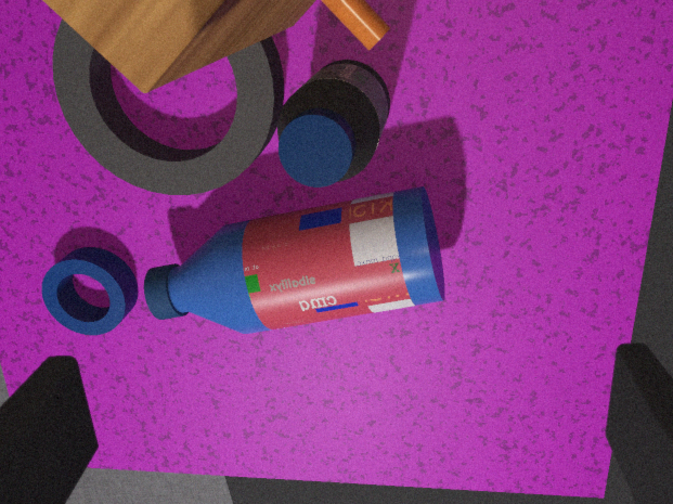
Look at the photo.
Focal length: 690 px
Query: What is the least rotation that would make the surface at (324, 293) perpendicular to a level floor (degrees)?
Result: 83
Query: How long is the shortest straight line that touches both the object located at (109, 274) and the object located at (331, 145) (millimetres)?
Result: 147
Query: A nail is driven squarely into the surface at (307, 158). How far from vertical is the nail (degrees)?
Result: 0
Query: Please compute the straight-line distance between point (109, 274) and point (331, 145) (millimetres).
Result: 195
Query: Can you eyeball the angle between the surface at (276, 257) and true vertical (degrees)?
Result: 54
